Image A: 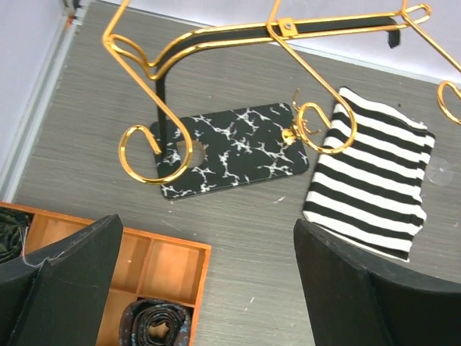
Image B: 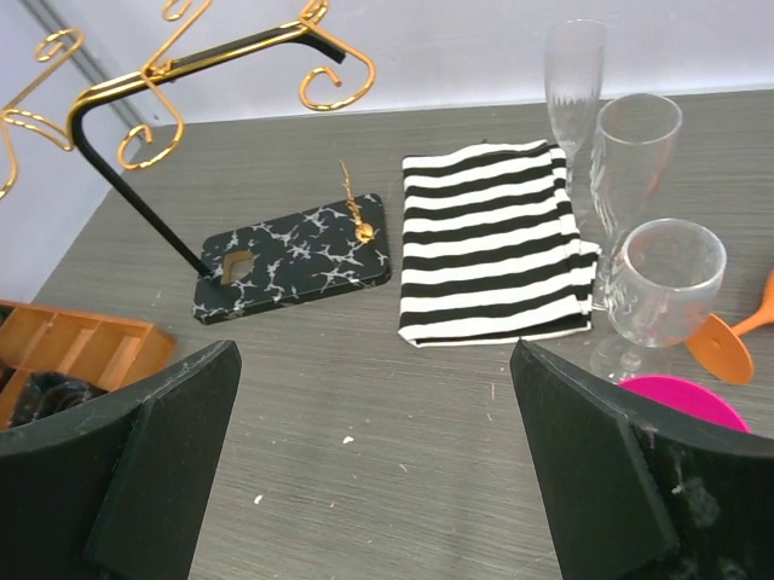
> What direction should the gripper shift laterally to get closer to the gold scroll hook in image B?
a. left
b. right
a. left
